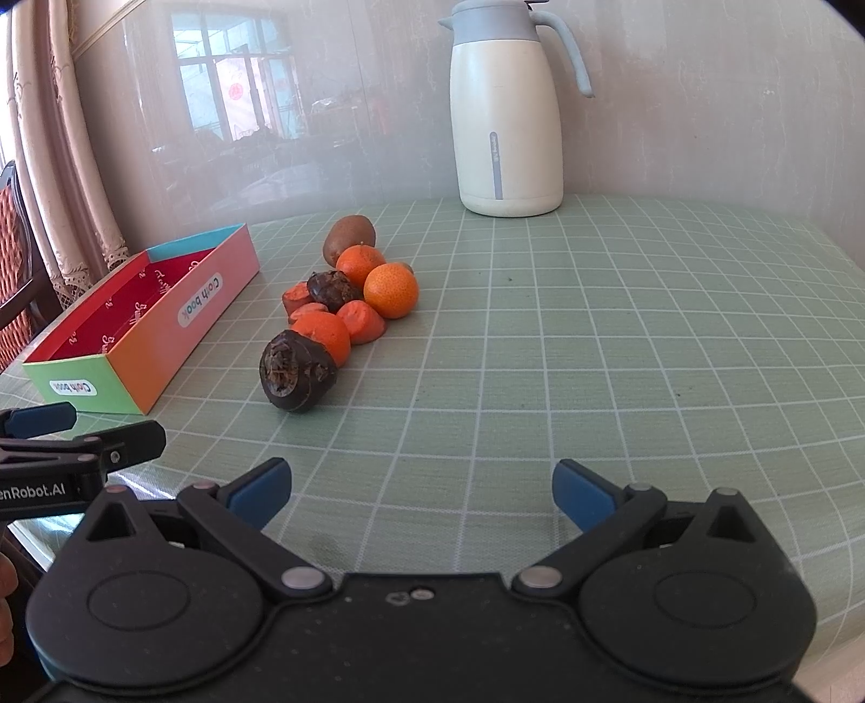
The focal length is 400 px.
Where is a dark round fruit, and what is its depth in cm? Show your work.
Location: (296, 372)
Opposite edges: (266, 345), (322, 397)
Size in the image = √((322 − 266)² + (397 − 345)²) = 76 px
Physical size ≈ 4.1 cm
Distance from the camera = focal length × physical size ÷ size in the image = 400 × 4.1 ÷ 76 = 21.6 cm
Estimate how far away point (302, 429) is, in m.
0.209
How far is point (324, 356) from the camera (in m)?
0.211
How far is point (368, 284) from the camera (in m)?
0.269
